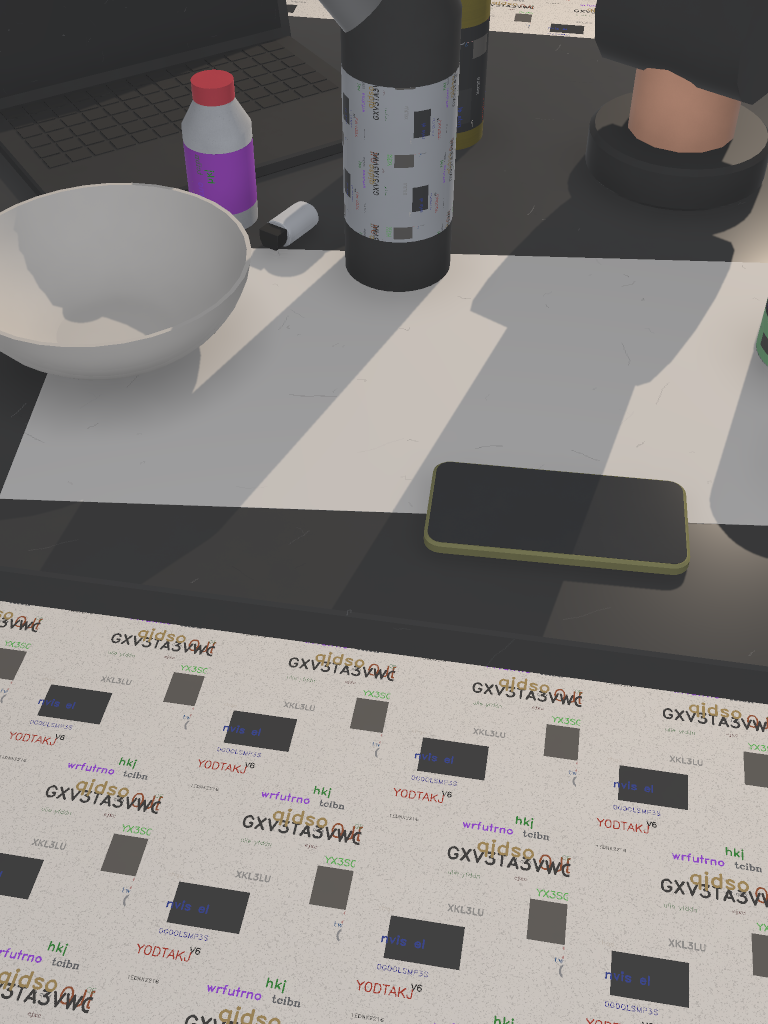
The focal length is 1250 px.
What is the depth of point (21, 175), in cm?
98.3
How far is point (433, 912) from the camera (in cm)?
137.3
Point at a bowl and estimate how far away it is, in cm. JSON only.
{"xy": [116, 278], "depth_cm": 87.2}
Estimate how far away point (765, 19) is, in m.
0.866
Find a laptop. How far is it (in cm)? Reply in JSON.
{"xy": [135, 90], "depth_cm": 107.3}
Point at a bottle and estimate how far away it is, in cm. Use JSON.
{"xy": [220, 146], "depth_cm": 88.2}
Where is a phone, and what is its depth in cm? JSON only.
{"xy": [558, 518], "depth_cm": 70.1}
